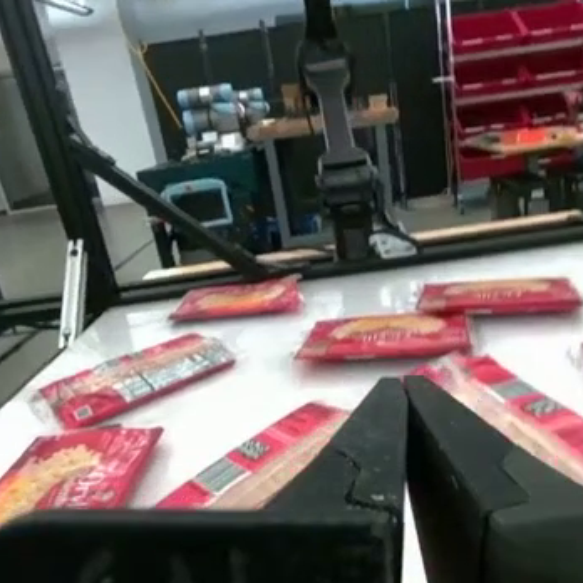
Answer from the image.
- Which is in closer range of the fingertips, the popcorn bag near (77,471) or the red bag near (394,335)?
- the popcorn bag
